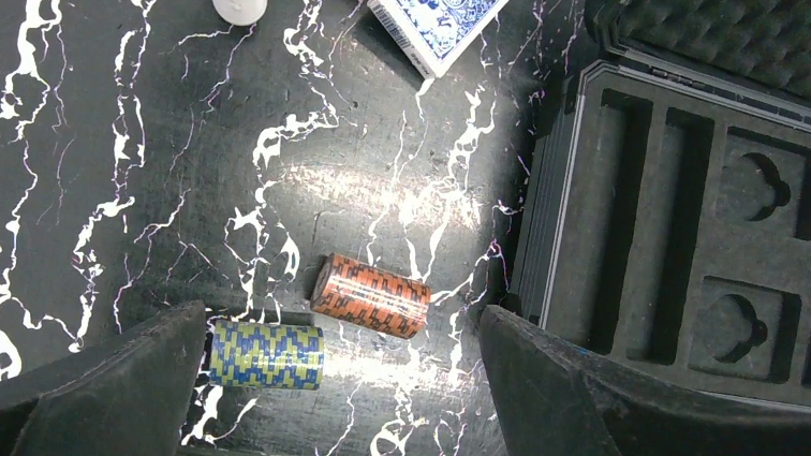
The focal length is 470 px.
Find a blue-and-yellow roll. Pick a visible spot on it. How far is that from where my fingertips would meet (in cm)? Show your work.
Where the fingertips would meet: at (340, 311), depth ≈ 14.9 cm
Blue-and-yellow roll: at (266, 356), depth ≈ 27.2 cm
Forward = object depth − fingertip depth = 27.2 − 14.9 = 12.3 cm
Right of the fingertips ≈ -4.5 cm
Down from the fingertips ≈ 4.1 cm
Total distance = √(forward² + right² + down²) = √(12.3² + (-4.5)² + 4.1²) = 13.7 cm
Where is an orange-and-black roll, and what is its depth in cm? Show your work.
Pixel: (364, 295)
Edge pixels: (363, 325), (380, 270)
Span in the image = √((380 − 363)² + (325 − 270)²) = 58 px
Real span ≈ 3.6 cm
Depth = focal length × real span ÷ span in the image = 470 × 3.6 ÷ 58 = 29.2 cm
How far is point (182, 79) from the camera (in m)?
0.293
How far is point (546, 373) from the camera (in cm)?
10.0
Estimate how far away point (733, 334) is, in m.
0.350
